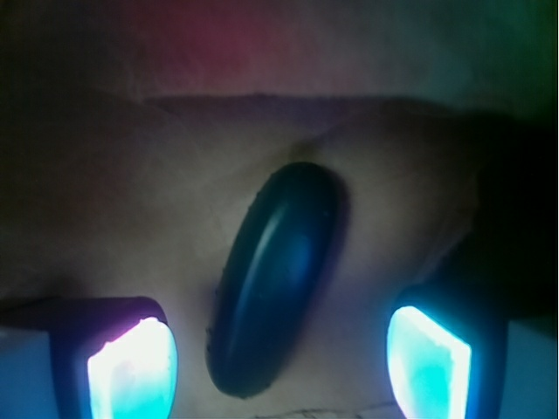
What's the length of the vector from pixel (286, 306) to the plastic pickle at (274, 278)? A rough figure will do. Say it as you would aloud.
Eight millimetres
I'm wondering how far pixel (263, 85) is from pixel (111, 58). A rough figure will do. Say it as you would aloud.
Fifty-one millimetres
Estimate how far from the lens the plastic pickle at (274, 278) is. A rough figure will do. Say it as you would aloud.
Sixty-seven millimetres
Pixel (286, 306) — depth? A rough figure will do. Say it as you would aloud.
Sixty-nine millimetres
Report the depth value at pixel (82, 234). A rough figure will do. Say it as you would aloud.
Ninety-seven millimetres
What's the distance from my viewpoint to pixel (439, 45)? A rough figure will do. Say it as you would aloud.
Seventy-two millimetres
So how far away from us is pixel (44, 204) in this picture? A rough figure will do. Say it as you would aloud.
Ninety-seven millimetres
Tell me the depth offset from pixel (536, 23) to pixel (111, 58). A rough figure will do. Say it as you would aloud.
Twenty-four millimetres
